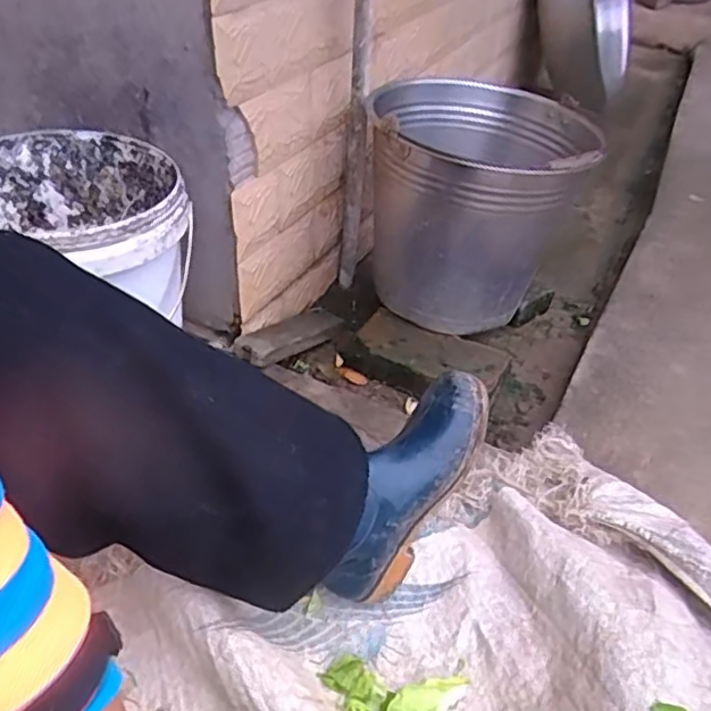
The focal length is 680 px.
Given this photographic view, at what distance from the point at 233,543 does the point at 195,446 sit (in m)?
0.097

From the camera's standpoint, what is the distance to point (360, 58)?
867mm

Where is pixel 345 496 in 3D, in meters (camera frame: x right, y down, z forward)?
(-0.007, 0.108, 0.523)

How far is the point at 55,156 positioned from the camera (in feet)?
2.694

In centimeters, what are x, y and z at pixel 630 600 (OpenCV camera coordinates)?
(23.8, 21.2, 59.2)

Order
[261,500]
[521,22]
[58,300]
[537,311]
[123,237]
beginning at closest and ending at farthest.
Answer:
[58,300]
[261,500]
[123,237]
[537,311]
[521,22]

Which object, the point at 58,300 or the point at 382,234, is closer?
the point at 58,300

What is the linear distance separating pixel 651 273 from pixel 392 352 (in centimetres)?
47.5

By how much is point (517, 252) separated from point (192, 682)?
630 mm

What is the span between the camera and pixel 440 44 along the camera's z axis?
109.8cm

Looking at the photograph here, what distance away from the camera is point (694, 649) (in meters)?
0.573

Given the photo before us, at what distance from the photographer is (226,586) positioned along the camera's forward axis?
0.552m

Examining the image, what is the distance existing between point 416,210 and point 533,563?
455 mm

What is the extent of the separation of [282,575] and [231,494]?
99mm

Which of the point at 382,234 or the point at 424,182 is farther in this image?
the point at 382,234

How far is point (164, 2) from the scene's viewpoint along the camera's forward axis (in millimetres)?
685

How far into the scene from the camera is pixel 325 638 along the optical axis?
0.618m

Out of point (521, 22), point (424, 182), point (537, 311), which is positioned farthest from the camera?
point (521, 22)

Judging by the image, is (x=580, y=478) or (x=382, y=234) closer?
(x=580, y=478)

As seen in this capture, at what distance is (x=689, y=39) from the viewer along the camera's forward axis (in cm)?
190.0

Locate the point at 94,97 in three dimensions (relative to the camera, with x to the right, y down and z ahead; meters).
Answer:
(-0.306, -0.303, 0.799)

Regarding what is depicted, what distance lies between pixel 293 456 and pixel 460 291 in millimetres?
488

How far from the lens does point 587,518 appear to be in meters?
0.701
